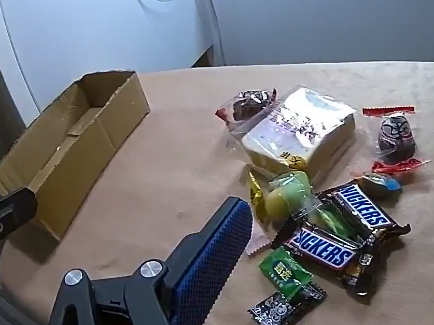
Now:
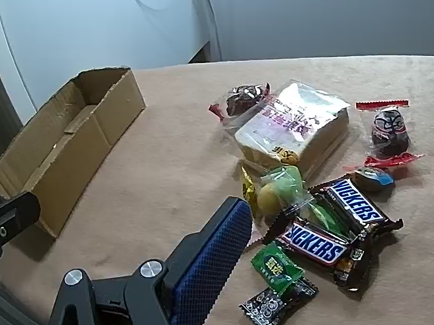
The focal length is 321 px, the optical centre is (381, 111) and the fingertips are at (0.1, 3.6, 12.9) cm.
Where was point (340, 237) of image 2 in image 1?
[348, 242]
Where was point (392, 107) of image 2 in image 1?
[399, 113]
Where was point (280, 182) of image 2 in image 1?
[289, 187]
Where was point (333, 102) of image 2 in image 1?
[340, 108]
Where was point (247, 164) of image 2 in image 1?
[254, 169]
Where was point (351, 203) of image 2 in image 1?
[359, 209]
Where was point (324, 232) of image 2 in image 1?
[333, 237]
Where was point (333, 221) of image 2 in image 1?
[341, 226]
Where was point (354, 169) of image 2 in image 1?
[362, 175]
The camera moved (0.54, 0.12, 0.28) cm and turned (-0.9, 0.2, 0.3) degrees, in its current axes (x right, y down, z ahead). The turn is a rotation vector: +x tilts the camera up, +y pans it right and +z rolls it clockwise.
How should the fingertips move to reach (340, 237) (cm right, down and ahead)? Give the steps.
Match in image 1: (348, 242)
Lens distortion: small
With the camera's turn undone = (348, 242) rotated by (0.9, -0.2, -0.3) degrees = (348, 236)
Disparity in x = 348 - 340 = 8 px, too small to triangulate
Estimated depth: about 21.1 cm
Right of the camera: about -2.9 cm
Down from the camera: about 8.8 cm
Offset = (right, down, depth) - fingertips = (-2.9, 8.8, 21.1) - (0.1, 3.6, 12.9) = (-3.0, 5.2, 8.2) cm
Between the fingers? no
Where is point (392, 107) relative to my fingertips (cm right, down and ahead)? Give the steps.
Match in image 1: (399, 113)
Lens distortion: small
With the camera's turn undone = (399, 113) rotated by (0.9, -0.2, -0.3) degrees = (398, 108)
Disparity in x = 398 - 392 = 6 px, too small to triangulate
Estimated depth: about 32.6 cm
Right of the camera = (x - centre x) * depth / focal length = (392 - 381) * 32.6 / 321 = 1.1 cm
Down from the camera = (y - centre y) * depth / focal length = (107 - 111) * 32.6 / 321 = -0.4 cm
Offset = (right, down, depth) - fingertips = (1.1, -0.4, 32.6) - (0.1, 3.6, 12.9) = (1.0, -4.0, 19.7) cm
Between the fingers? no
